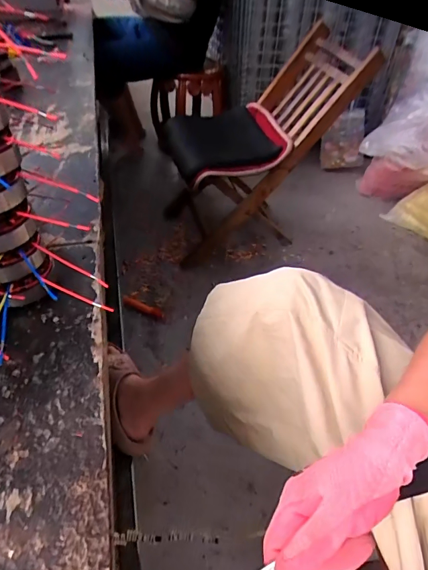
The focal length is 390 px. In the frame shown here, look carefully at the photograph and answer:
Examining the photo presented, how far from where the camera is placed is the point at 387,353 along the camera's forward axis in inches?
19.66

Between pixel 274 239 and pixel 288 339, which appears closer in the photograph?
pixel 288 339

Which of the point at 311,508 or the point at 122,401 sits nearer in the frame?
the point at 311,508

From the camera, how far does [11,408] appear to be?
1.270 ft

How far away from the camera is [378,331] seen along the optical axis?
520mm

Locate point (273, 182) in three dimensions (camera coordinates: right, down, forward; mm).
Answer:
(172, -296, 1126)

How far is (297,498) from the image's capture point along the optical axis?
27.3 cm

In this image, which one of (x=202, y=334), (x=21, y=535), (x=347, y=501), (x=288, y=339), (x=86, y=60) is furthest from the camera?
(x=86, y=60)

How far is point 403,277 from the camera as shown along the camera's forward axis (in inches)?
54.54

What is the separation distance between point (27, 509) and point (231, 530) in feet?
1.94

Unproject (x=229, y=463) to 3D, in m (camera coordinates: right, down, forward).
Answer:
(0.035, 0.408, 0.891)

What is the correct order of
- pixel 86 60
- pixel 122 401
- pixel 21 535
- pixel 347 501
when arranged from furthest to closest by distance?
pixel 86 60 → pixel 122 401 → pixel 21 535 → pixel 347 501

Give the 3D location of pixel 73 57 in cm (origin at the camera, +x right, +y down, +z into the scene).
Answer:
(-41.6, -67.5, 115.1)

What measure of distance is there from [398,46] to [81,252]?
164.1 centimetres

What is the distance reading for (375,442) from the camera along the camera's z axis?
11.18 inches

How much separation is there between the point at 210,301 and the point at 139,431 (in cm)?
28.5

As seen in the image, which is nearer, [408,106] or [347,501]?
[347,501]

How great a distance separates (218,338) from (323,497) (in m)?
0.36

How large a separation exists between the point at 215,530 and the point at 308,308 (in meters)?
0.55

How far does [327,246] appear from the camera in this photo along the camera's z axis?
1398 mm

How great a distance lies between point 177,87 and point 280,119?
0.55m

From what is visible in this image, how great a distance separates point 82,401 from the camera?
0.39 meters

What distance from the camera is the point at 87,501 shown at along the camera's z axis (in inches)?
12.95
